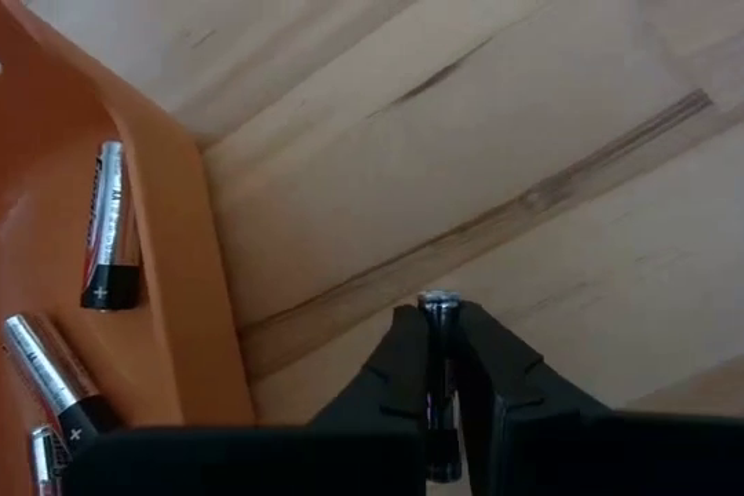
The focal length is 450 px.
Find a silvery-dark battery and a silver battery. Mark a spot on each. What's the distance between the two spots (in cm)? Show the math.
Silvery-dark battery: pixel (110, 281), depth ≈ 12.7 cm
Silver battery: pixel (43, 357), depth ≈ 13.4 cm
Offset across the image ≈ 3.5 cm
Depth offset = 13.4 - 12.7 = 0.7 cm
Total distance = sqrt(offset across the image^2 + depth offset^2) = sqrt(3.5^2 + 0.7^2) = 3.6 cm
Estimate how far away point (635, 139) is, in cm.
9.8
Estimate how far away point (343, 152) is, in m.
0.117
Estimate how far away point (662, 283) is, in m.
0.096
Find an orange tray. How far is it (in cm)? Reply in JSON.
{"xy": [28, 124], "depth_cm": 13.6}
